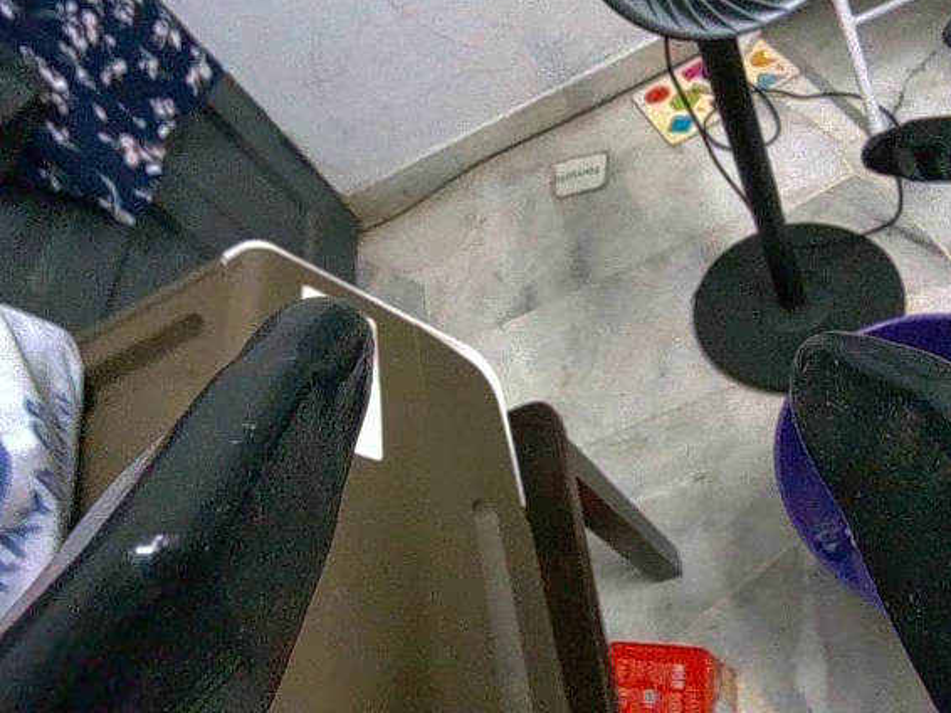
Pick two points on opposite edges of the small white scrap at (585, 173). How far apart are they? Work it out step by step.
Actual size ≈ 10.7 cm
Opposite edges: (553, 181), (605, 169)
Apparent size = √((605 − 553)² + (181 − 169)²) = 53 px
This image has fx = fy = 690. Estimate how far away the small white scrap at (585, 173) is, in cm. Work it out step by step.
Depth = focal length × actual size ÷ apparent size = 690 × 10.7 ÷ 53 = 139.3 cm
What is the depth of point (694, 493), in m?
0.92
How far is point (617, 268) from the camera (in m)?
1.18
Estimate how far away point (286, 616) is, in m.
0.07
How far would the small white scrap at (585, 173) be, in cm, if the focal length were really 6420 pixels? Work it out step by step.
Depth = focal length × actual size ÷ apparent size = 6420 × 10.7 ÷ 53 = 1296.1 cm
